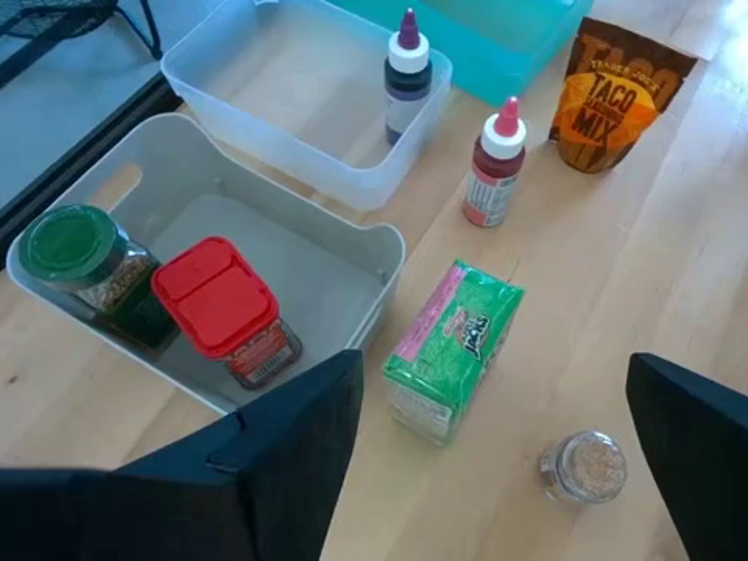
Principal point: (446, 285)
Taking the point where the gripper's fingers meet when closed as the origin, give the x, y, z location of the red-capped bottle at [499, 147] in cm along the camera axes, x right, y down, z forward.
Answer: (2.3, -10.6, 20.9)
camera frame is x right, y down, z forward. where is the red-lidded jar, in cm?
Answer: (-12.3, 0.9, 27.0)
